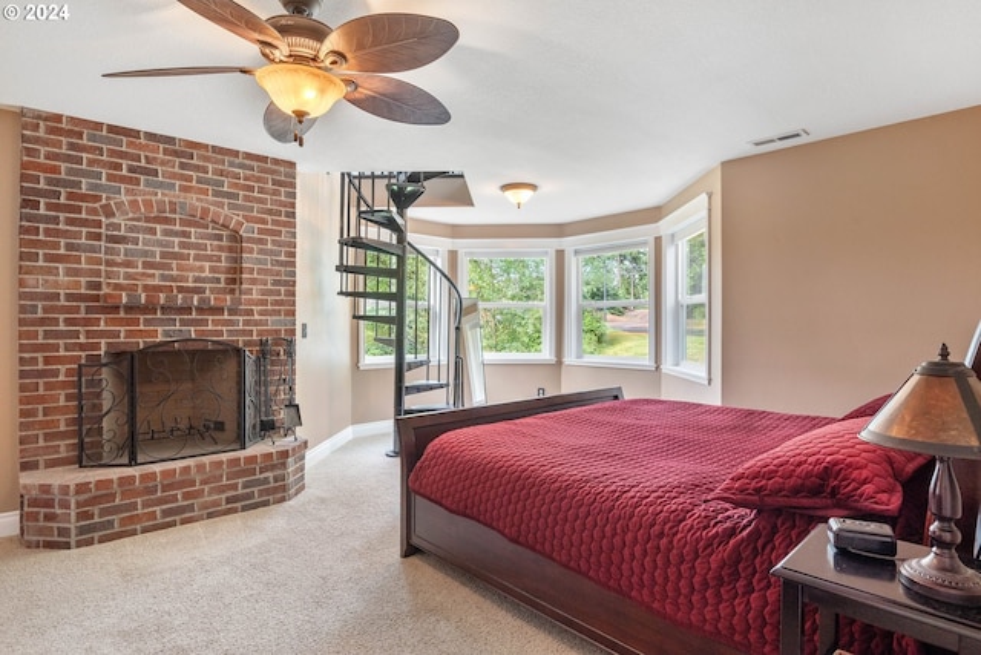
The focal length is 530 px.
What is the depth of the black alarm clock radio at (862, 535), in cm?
114.1
